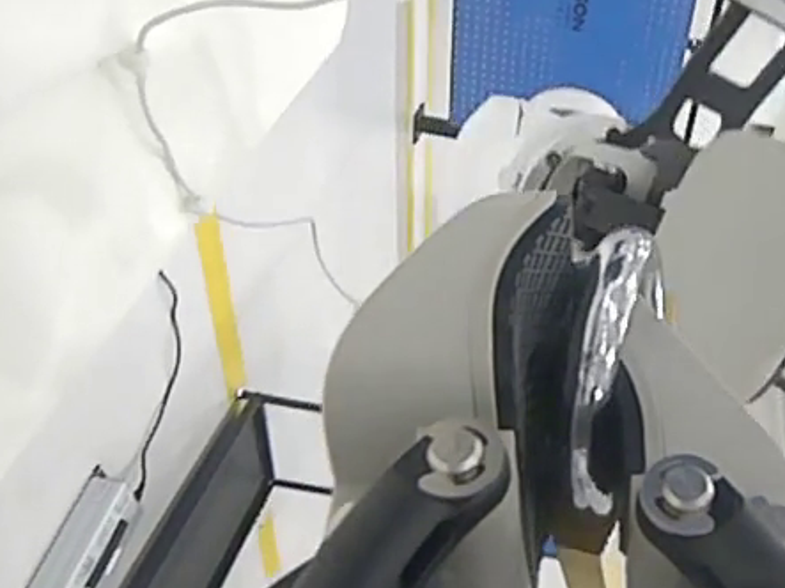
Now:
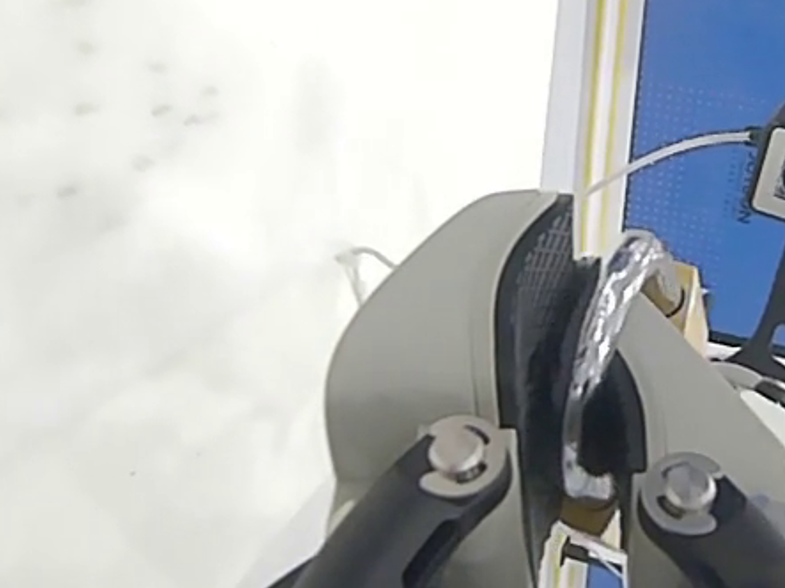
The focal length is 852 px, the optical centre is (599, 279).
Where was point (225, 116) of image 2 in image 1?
out of view
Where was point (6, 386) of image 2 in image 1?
out of view
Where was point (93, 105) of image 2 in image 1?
out of view
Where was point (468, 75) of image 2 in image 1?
out of view
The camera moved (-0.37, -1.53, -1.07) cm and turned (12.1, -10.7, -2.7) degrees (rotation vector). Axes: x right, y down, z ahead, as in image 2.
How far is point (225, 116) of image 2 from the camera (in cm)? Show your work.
Same point in image 1: out of view, so can't triangulate
Depth ≈ 30.8 cm
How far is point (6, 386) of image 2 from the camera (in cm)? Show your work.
Same point in image 1: out of view, so can't triangulate
Depth ≈ 24.2 cm
